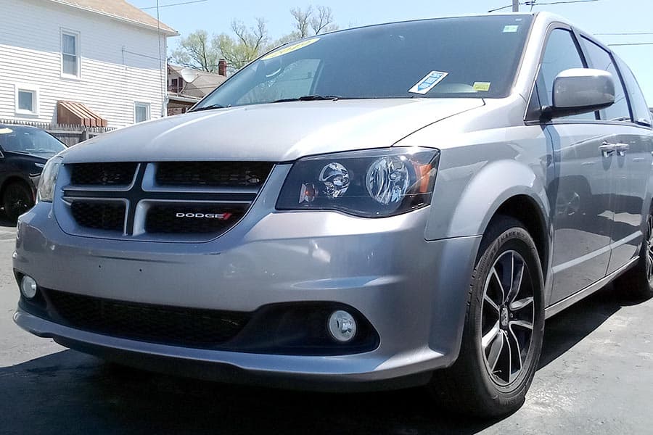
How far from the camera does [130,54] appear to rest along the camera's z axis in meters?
26.2

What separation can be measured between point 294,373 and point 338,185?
644 millimetres

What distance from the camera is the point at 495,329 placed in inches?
113

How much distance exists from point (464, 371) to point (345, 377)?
0.56 meters

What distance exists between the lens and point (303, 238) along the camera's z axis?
7.55 feet

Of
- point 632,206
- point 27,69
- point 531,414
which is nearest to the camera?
point 531,414

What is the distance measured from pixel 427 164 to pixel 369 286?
490 mm

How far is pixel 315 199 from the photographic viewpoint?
2.40 m

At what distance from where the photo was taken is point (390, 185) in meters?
2.40

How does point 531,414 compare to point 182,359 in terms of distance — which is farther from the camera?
point 531,414

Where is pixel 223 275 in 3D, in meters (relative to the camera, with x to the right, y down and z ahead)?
(-0.34, 0.19, 2.35)

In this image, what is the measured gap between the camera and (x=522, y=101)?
10.4 ft

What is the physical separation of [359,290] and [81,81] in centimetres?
2414

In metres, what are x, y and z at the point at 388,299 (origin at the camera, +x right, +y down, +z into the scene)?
(0.20, 0.27, 2.31)

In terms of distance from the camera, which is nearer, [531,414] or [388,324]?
[388,324]

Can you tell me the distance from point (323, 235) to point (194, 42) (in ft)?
194

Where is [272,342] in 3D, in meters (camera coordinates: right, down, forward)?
(-0.18, 0.42, 2.40)

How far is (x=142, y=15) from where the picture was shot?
27.3 metres

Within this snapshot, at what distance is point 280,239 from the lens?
2.31m

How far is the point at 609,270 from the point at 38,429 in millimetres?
3174

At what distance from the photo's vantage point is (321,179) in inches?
95.6

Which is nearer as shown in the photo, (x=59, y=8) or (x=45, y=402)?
(x=45, y=402)

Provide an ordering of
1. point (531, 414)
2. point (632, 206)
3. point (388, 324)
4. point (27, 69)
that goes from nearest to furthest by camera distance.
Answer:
point (388, 324)
point (531, 414)
point (632, 206)
point (27, 69)
